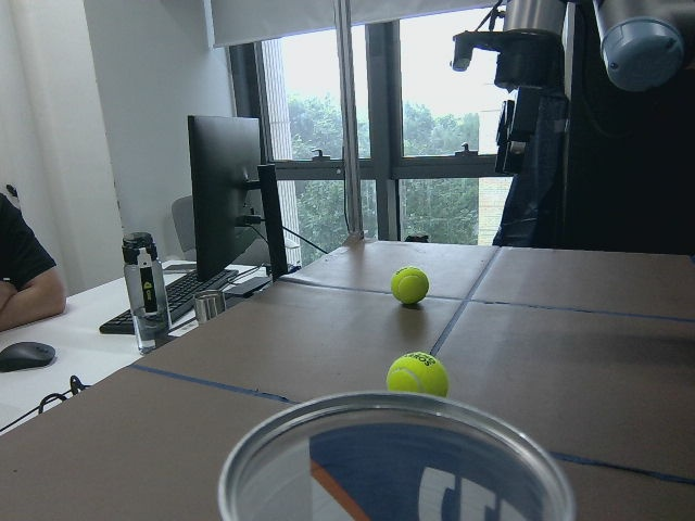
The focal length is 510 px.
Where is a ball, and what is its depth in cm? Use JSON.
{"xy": [416, 371], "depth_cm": 53.9}
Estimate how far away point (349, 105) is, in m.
1.26
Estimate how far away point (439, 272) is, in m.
1.07
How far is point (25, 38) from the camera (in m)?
2.12
